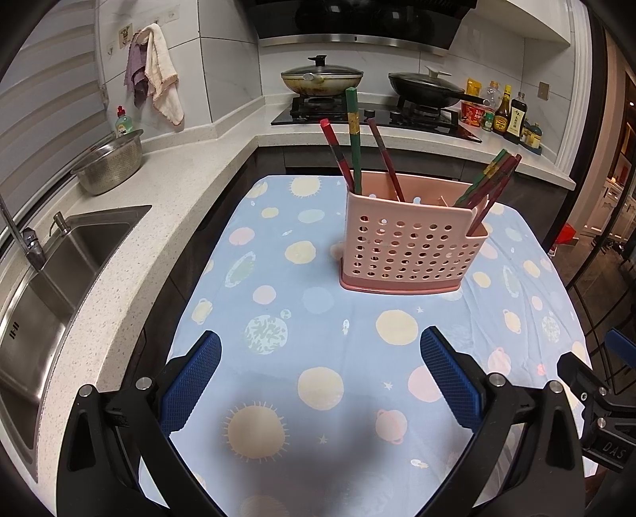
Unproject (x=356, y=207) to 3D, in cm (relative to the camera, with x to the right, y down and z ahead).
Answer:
(3.8, -5.0, 23.8)

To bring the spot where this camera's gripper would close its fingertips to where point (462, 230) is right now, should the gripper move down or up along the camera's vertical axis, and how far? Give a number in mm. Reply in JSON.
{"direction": "up", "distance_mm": 66}

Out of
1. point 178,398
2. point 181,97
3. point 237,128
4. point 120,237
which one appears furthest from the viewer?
point 237,128

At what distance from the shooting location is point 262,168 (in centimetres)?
74.0

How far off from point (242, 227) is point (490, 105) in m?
1.301

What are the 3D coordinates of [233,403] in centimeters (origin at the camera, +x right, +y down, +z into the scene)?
(-9.1, 15.6, 21.8)

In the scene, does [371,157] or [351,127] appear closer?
[351,127]

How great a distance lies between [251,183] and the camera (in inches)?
26.31

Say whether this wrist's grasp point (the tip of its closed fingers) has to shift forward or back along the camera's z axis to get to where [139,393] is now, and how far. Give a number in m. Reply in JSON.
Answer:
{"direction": "back", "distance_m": 0.077}

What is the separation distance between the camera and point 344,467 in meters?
0.172

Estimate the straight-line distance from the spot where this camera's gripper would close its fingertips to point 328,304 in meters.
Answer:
0.181

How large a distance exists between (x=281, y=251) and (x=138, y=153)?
59.3 centimetres

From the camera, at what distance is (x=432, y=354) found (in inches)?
3.60

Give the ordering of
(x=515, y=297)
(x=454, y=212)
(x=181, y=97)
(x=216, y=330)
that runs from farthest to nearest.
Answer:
(x=181, y=97) > (x=515, y=297) > (x=216, y=330) > (x=454, y=212)

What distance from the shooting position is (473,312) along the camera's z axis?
0.950 ft

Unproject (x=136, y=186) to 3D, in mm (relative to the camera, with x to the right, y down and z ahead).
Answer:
(-462, -181, 474)

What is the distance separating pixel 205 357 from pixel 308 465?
7.33 inches

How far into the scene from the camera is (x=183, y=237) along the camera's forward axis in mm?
358

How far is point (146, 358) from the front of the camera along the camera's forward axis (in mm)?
251

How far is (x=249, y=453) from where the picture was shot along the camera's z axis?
7.09 inches

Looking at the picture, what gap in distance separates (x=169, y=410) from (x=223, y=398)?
0.669 ft

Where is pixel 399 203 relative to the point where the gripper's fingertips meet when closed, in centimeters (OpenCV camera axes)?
(7.8, -8.7, 9.0)

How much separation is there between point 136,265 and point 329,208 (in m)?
0.343

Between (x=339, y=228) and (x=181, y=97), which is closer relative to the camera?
(x=339, y=228)

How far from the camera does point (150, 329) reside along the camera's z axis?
274mm

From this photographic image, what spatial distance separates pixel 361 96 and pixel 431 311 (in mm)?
1110
